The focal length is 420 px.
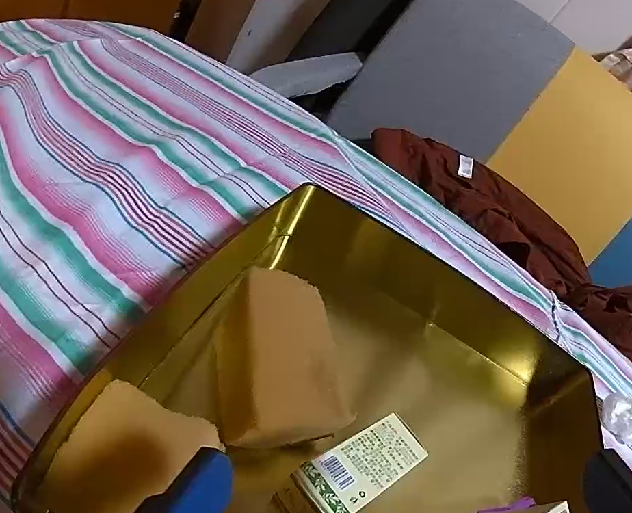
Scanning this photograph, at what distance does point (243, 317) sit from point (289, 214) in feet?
0.422

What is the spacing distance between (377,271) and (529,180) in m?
0.751

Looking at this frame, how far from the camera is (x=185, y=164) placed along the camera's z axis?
1.114 ft

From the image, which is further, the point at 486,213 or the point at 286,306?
the point at 486,213

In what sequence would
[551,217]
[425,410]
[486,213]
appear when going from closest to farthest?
[425,410] < [486,213] < [551,217]

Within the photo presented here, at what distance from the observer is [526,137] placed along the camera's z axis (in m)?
0.860

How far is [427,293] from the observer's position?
1.008 feet

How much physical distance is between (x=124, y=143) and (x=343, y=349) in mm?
251

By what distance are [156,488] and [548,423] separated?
295mm

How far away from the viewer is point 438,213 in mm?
467

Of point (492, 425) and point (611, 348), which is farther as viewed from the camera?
point (611, 348)

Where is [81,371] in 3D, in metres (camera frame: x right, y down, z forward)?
(-0.122, 0.051, 0.185)

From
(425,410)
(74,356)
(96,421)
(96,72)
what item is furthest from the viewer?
(96,72)

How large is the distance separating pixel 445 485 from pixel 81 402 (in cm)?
20.2

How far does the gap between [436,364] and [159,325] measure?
197 mm

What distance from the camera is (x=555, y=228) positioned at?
877 mm

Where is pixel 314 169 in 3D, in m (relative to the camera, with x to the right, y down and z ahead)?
(-0.003, -0.087, 0.416)

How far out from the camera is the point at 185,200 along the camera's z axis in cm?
30.8

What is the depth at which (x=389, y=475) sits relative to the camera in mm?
168

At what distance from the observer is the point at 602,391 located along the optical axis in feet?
1.194

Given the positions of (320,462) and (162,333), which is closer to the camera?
(320,462)

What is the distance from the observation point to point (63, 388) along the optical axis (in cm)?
17.4

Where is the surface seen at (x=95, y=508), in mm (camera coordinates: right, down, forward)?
(-86, 84, 118)
